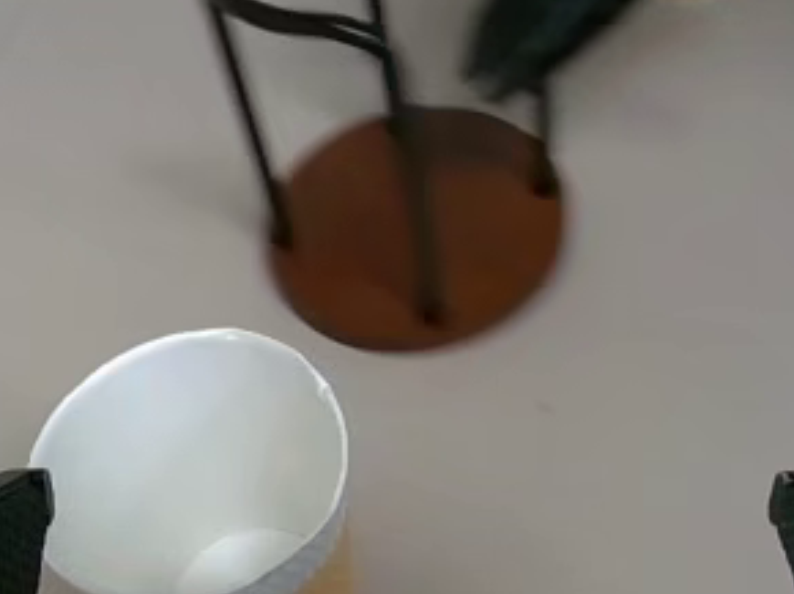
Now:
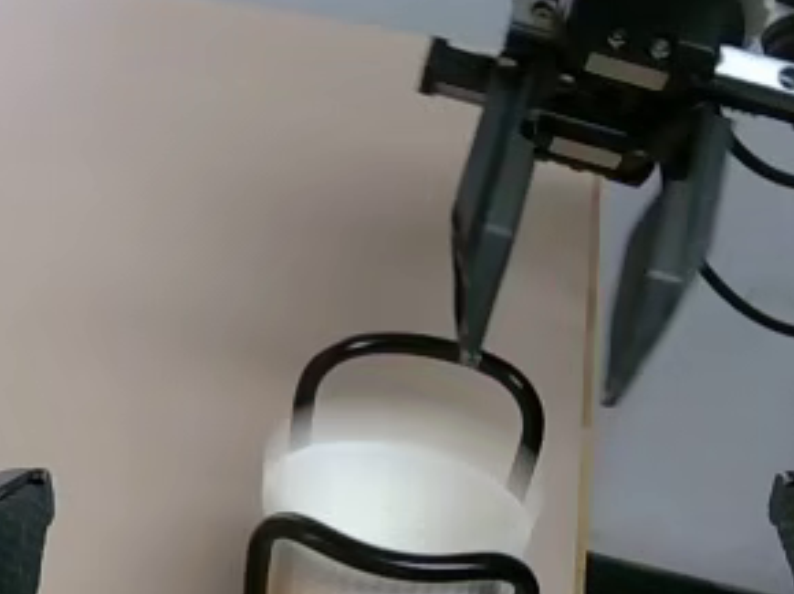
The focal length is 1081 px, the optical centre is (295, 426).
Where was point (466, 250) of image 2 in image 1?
moved
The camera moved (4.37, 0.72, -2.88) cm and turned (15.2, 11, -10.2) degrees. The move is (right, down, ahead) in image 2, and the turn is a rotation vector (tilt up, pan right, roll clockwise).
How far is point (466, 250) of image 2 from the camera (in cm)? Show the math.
In image 1: it moved, so can't triangulate
Depth by eye ~ 25.6 cm
